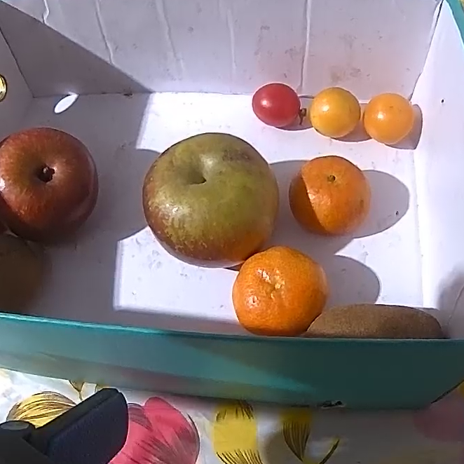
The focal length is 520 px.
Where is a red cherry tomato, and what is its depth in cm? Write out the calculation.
Position in the image: (275, 104)
Edges: (252, 105), (300, 105)
Size in pixels = 300 − 252 = 48 px
Physical size ≈ 3.0 cm
Distance = focal length × physical size ÷ size in pixels = 520 × 3.0 ÷ 48 = 32.5 cm
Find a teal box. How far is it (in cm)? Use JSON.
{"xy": [135, 59], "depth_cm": 31.2}
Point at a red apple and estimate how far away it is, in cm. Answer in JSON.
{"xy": [42, 179], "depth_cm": 25.5}
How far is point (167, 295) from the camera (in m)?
0.277
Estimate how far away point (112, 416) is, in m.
0.113
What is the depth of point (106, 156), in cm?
31.7
